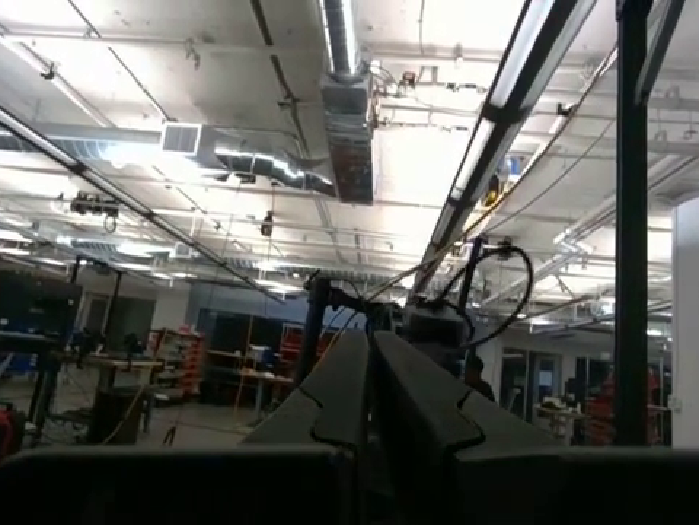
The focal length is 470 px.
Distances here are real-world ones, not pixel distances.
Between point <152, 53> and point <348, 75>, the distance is 1.22 meters.
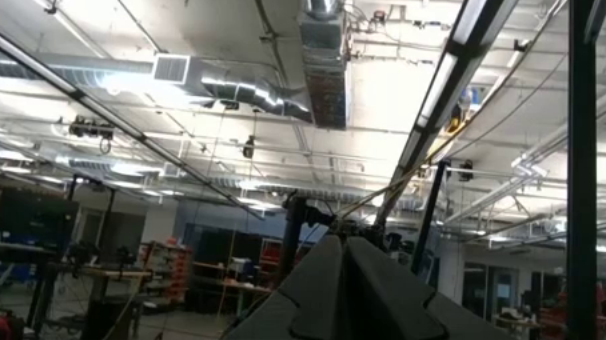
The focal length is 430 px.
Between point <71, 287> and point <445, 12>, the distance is 4.23 meters.
